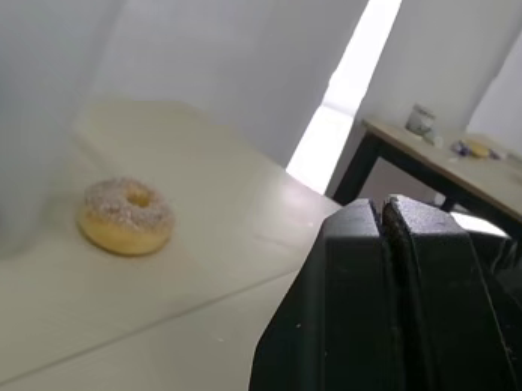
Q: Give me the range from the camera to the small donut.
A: 0.462 meters
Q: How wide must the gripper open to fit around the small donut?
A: 0.074 meters
